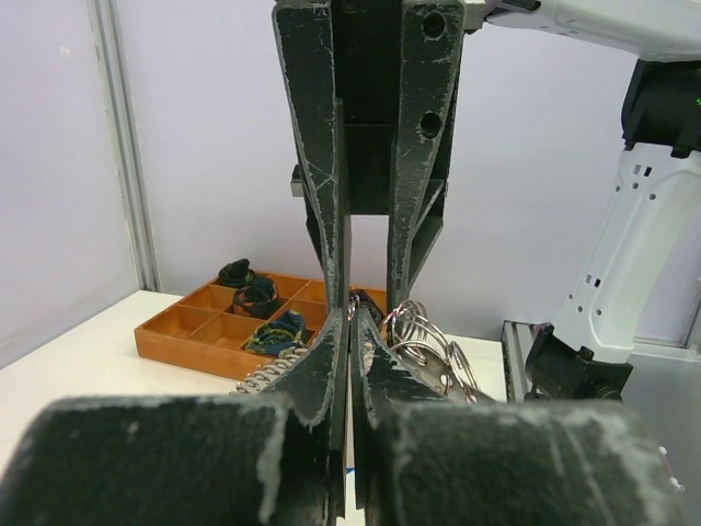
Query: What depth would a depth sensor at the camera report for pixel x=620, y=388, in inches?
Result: 16.0 inches
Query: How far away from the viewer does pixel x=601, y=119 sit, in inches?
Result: 24.8 inches
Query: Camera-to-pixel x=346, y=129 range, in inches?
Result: 6.6 inches
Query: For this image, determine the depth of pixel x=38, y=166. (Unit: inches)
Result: 26.1 inches
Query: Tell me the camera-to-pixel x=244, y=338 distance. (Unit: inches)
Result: 26.3 inches
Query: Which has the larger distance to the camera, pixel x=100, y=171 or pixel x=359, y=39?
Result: pixel x=100, y=171
